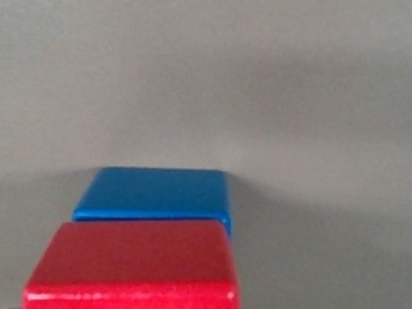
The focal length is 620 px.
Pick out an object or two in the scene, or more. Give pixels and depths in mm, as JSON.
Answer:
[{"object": "blue block", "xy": [156, 197], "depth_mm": 202}]

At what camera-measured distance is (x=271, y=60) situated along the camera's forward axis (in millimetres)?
224

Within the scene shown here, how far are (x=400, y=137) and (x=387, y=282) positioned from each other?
0.057 metres

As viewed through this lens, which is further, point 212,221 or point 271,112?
point 271,112

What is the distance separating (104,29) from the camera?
0.222 m

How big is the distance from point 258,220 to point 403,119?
6.5cm

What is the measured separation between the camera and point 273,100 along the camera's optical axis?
22.7 cm

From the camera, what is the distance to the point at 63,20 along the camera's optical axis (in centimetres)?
22.1

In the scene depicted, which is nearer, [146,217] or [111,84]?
[146,217]

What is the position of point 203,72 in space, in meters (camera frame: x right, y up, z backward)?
(-0.001, 0.030, -0.225)

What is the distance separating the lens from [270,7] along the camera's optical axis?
0.219 metres

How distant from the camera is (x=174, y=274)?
0.484ft

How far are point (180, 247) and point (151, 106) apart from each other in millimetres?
79

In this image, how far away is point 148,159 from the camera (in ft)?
0.764

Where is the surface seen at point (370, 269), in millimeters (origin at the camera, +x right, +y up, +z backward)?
(63, -44, -243)

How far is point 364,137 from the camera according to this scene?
0.230 meters
